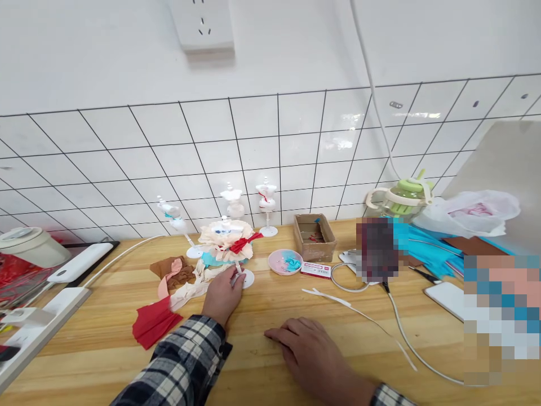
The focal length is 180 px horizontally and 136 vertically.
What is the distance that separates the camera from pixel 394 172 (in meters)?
0.524

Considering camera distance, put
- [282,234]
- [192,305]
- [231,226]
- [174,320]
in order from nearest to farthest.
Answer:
[231,226] < [174,320] < [192,305] < [282,234]

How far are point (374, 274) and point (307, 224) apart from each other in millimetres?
234

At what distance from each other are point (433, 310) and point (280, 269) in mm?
317

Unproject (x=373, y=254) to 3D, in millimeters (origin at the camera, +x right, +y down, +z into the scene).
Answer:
(229, 155, 408)

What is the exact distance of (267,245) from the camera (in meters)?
0.551

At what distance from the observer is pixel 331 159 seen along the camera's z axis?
48.4 centimetres

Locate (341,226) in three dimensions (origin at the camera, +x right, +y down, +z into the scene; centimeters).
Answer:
(25.9, 11.8, 66.8)

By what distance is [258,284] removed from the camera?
16.70 inches

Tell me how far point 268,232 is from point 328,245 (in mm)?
224

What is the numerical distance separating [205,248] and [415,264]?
52.0 centimetres

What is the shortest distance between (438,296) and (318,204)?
419mm

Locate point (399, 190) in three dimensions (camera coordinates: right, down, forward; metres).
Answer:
(0.354, -0.046, 0.511)

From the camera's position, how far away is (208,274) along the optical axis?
44.1 centimetres

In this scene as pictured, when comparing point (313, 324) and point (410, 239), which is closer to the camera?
point (313, 324)

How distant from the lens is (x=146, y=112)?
0.356 meters

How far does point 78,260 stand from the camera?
1.485 ft

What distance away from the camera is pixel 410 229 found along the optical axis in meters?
0.502

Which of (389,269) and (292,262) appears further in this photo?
(292,262)

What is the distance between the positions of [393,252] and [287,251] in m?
0.244

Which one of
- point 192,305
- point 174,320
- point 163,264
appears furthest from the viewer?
point 163,264

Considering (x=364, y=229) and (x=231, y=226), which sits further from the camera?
(x=364, y=229)

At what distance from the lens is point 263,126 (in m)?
0.404
